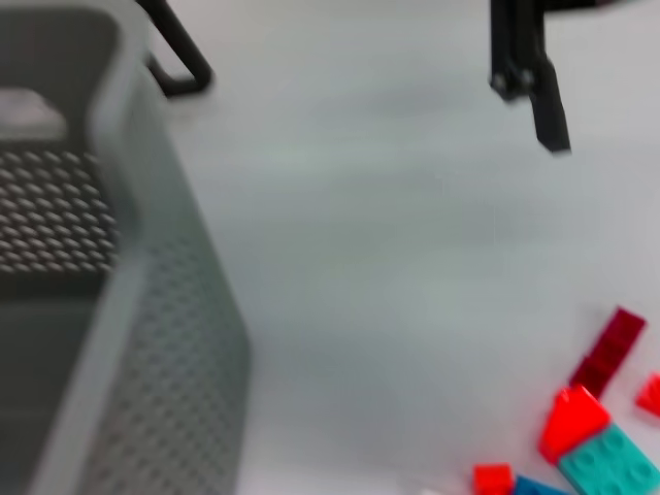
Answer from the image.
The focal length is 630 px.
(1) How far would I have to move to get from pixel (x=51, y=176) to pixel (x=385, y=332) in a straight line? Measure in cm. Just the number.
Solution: 18.2
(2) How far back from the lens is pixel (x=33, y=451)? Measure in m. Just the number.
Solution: 0.324
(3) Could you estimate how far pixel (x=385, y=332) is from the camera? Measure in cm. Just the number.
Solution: 33.5
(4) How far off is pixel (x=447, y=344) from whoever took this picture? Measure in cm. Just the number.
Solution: 32.5
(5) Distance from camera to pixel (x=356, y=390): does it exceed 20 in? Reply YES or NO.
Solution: NO
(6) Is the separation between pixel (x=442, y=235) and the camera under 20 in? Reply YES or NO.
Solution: YES
